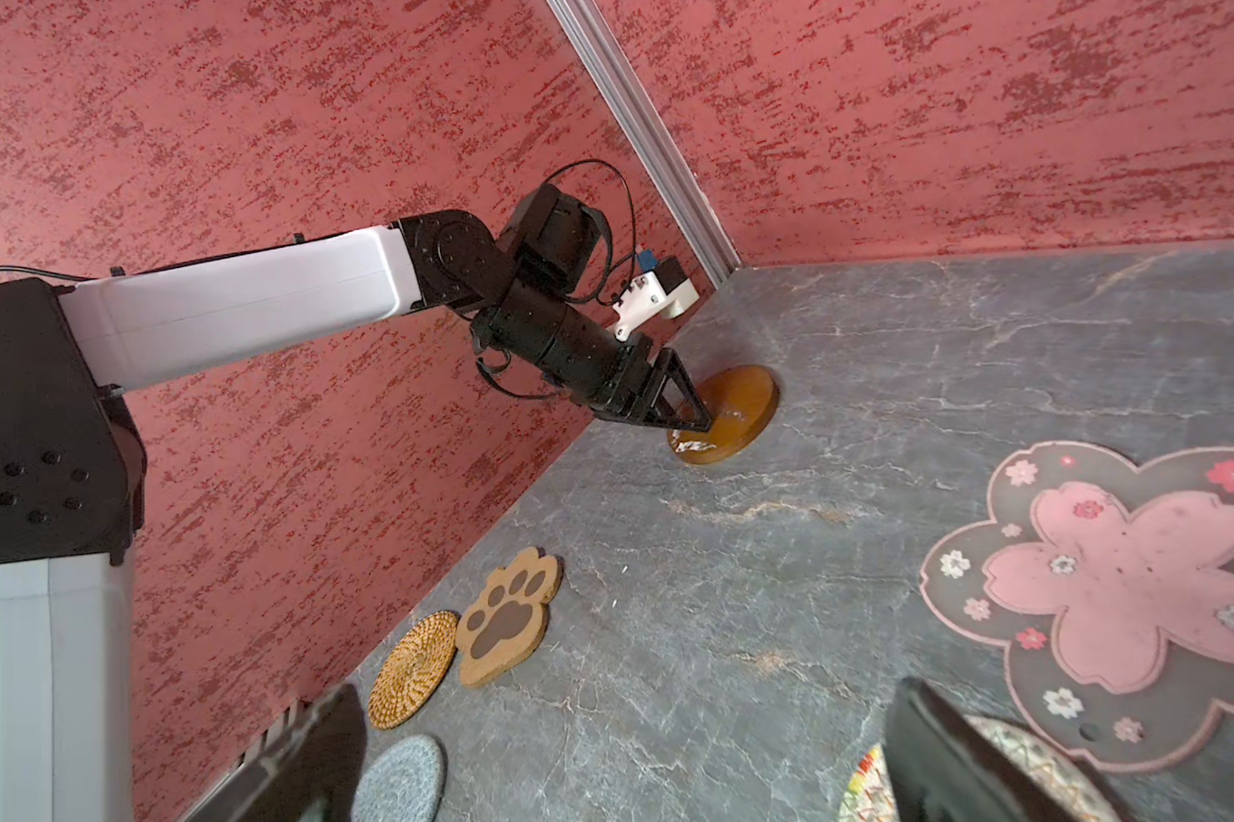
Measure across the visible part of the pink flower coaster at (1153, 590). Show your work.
True size ≈ 12.1 cm
Edge pixels: (1148, 463), (1196, 748)
Size in the image = √((1196 - 1148)² + (748 - 463)²) = 289 px
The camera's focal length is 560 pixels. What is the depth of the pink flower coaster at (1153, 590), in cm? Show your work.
Depth = focal length · true size / size in the image = 560 · 12.1 / 289 = 23.4 cm
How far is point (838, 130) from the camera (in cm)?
51.6
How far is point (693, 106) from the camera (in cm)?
63.8
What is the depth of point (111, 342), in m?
0.303
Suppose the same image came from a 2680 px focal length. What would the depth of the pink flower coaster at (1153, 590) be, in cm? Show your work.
Depth = focal length · true size / size in the image = 2680 · 12.1 / 289 = 112.2 cm
